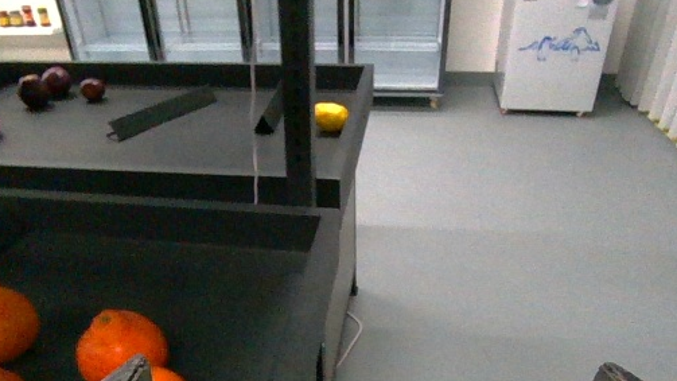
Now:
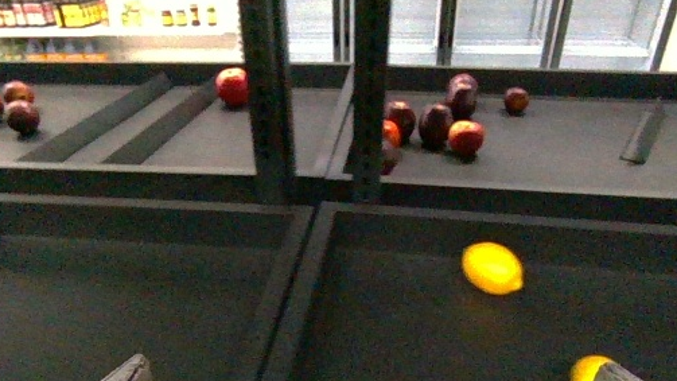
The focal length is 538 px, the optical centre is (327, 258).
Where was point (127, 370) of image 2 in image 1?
on the gripper
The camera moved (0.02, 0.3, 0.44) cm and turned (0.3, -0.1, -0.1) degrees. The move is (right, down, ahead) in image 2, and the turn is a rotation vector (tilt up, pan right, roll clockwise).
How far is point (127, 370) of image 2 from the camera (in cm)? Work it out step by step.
In image 1: it moves with the camera, so can't triangulate
Depth ≈ 9.1 cm
